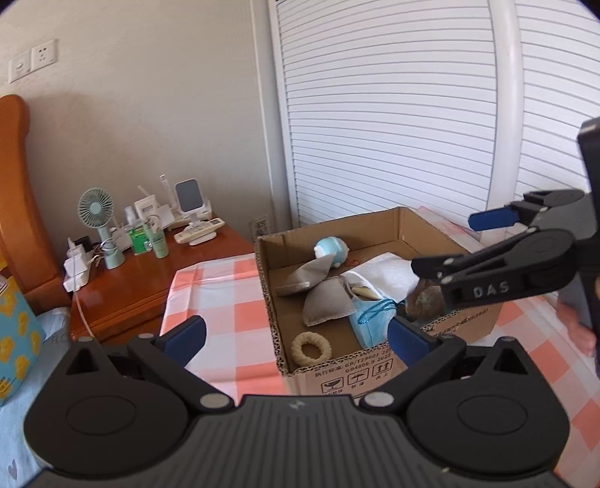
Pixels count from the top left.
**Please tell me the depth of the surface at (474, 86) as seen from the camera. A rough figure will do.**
15 inches

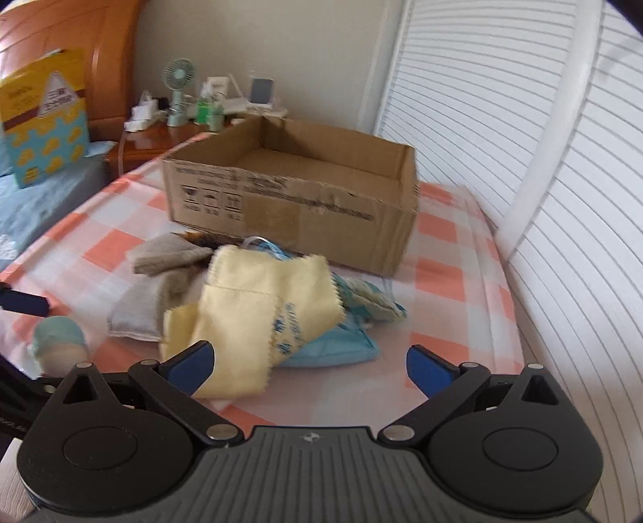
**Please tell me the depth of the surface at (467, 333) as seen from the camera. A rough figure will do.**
10 inches

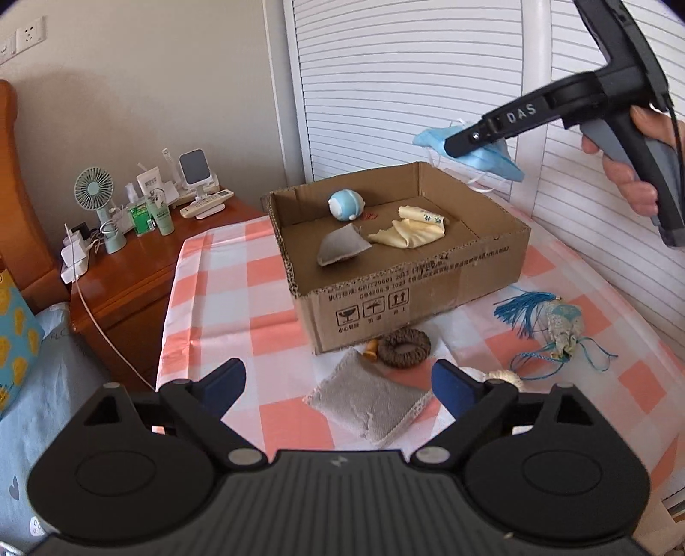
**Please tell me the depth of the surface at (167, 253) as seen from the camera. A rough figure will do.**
23 inches

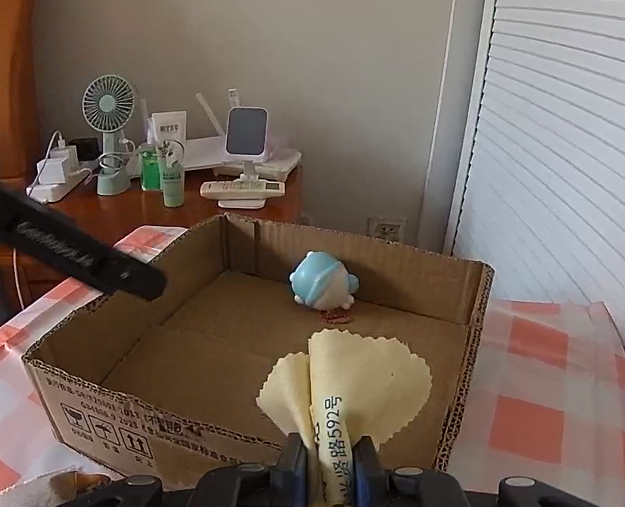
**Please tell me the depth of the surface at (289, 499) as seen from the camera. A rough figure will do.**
3 inches

